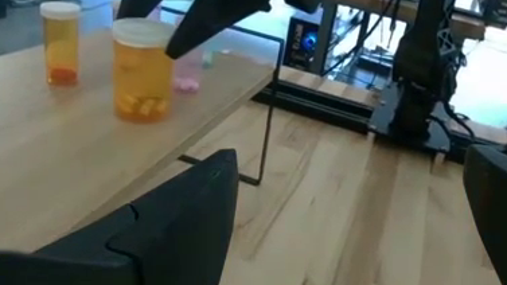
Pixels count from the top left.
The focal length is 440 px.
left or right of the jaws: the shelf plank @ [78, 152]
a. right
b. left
b
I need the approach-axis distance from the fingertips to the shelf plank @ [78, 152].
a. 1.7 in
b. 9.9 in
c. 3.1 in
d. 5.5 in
d
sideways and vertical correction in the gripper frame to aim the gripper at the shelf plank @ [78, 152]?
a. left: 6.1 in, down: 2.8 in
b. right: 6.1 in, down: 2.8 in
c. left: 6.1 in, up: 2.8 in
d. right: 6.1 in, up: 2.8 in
a
